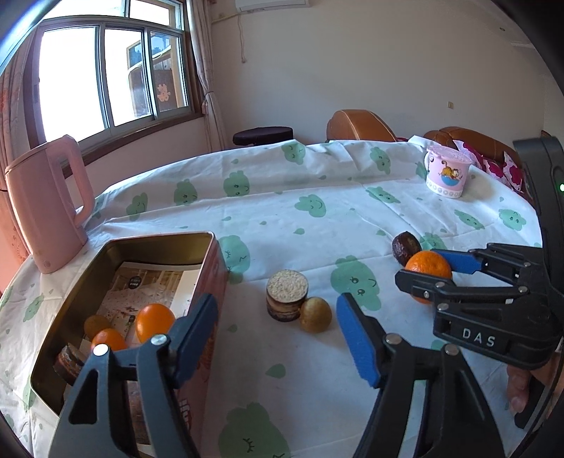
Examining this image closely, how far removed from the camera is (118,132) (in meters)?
1.02

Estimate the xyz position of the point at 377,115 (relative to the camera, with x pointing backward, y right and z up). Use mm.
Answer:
(-1936, 1150, 1426)

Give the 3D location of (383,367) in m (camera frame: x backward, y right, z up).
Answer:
(-0.061, 0.039, -0.046)

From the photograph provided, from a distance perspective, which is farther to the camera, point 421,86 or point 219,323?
point 421,86

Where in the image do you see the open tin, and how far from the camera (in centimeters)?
[106,254], 19.6 centimeters

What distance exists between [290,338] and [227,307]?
0.06 m

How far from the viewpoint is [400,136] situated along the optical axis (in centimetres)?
201.9

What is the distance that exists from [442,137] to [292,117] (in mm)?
1724

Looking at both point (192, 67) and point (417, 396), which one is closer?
point (417, 396)

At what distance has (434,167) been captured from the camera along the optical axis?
12.42 inches

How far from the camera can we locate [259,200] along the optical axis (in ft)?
1.10

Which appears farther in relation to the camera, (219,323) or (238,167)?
(238,167)

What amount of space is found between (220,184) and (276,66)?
2312 millimetres

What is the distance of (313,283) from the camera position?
19.5 centimetres

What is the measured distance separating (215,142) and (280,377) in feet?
7.78

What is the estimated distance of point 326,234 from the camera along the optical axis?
0.25m

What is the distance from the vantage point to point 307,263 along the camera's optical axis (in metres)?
0.21

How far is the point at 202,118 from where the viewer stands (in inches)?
76.28
